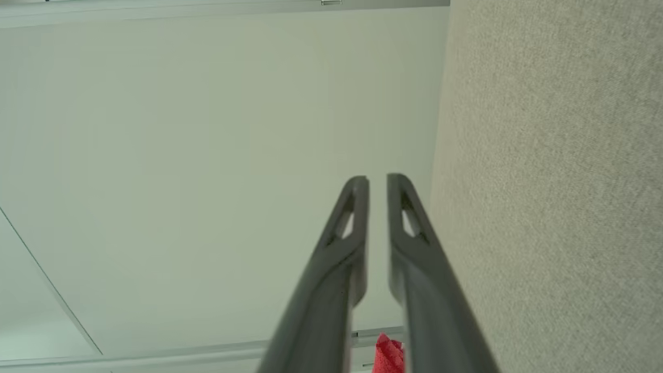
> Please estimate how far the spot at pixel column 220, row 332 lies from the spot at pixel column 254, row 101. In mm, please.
750 mm
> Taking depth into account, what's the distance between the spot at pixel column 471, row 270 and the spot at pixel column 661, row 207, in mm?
234 mm
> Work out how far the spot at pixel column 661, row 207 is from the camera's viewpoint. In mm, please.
148 mm
